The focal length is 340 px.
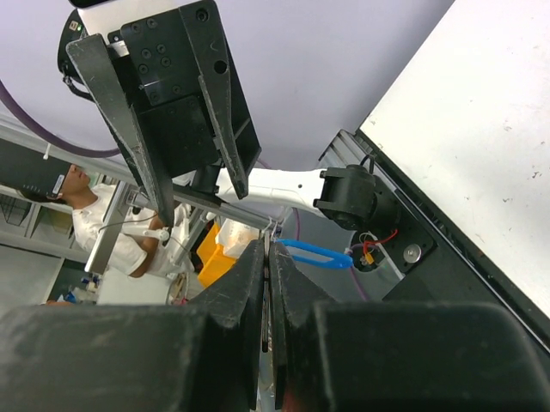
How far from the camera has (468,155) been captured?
49.0cm

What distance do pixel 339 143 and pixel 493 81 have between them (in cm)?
33.5

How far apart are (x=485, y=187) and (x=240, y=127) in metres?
0.39

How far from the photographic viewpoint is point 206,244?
1.06m

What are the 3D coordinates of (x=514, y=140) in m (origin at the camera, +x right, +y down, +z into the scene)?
(0.317, -0.085, 0.440)

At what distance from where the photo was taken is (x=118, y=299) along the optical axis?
2.48 metres

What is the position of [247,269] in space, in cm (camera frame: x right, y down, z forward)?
(-0.8, 2.0, 10.4)

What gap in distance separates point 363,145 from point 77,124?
0.57 metres

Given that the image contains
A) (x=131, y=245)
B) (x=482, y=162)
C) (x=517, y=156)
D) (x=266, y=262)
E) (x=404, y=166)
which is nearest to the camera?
(x=266, y=262)

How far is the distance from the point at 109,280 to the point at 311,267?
91.39 inches

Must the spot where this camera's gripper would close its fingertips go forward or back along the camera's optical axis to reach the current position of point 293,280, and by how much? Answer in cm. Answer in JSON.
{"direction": "back", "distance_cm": 5.4}

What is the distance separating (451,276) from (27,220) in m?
2.85

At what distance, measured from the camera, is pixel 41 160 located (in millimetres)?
784

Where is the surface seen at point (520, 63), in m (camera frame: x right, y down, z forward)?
(0.347, -0.199, 0.469)

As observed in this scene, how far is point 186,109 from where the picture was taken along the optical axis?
0.750 ft

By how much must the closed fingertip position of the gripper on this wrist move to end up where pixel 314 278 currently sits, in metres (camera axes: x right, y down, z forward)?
(0.088, 0.132, 0.543)

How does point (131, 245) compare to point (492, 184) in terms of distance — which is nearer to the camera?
point (492, 184)

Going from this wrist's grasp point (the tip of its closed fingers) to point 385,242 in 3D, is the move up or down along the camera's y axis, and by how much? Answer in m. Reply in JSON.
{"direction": "down", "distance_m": 0.043}

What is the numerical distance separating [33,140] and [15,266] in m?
2.45

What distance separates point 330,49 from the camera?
67.7cm

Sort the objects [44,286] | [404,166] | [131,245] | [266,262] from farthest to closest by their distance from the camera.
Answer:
1. [44,286]
2. [131,245]
3. [404,166]
4. [266,262]

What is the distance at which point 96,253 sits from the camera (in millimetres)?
834

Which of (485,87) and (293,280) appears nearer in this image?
(293,280)

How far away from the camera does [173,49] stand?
0.21 m

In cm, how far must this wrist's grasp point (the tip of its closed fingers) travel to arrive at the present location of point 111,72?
14.1

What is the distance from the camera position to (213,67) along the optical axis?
19.9 centimetres

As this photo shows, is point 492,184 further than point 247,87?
No
